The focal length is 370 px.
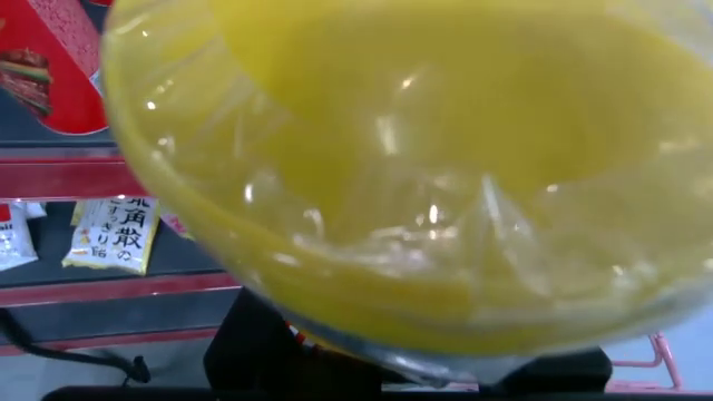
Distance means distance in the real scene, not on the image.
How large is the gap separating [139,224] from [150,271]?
0.279 feet

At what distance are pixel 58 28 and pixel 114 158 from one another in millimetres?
108

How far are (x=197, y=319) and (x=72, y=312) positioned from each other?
0.313 metres

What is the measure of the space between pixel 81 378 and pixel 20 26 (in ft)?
3.672

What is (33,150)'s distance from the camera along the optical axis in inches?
10.59

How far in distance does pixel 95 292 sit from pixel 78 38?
582 mm

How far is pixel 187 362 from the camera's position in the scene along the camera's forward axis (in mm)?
1021

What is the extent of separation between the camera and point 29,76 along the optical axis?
21.4 centimetres

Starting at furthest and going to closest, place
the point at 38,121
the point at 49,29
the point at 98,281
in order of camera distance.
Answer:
1. the point at 98,281
2. the point at 38,121
3. the point at 49,29

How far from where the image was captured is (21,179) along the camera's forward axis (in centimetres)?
28.2

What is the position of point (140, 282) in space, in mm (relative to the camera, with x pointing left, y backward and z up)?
(377, -644, -141)

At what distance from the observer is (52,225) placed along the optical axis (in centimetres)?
64.7

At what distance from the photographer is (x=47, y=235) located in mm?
638

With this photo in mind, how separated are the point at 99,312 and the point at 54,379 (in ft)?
0.692

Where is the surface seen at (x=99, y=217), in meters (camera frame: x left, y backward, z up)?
(0.446, -0.638, -0.027)

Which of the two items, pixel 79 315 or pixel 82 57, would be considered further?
pixel 79 315

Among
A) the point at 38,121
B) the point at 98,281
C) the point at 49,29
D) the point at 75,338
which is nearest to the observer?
the point at 49,29

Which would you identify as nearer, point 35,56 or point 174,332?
point 35,56

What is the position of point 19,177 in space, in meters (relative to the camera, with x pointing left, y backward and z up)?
(0.256, -0.280, 0.019)

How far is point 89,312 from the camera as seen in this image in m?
0.958

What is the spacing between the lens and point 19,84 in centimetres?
21.7

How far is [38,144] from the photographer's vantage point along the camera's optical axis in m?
0.272

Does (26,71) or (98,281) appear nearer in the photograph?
(26,71)
